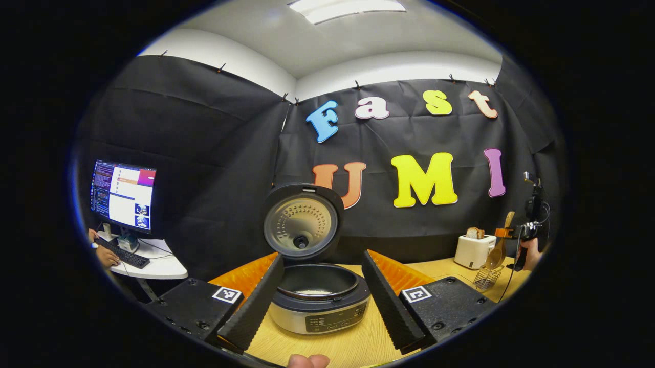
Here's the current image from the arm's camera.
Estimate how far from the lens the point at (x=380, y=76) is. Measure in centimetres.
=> 129
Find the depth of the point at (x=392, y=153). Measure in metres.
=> 0.78
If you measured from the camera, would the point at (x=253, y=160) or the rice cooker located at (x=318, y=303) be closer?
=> rice cooker located at (x=318, y=303)
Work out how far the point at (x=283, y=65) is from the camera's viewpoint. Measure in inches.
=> 65
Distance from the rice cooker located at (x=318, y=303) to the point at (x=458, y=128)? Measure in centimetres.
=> 103
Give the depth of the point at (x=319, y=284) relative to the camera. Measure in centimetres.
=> 33
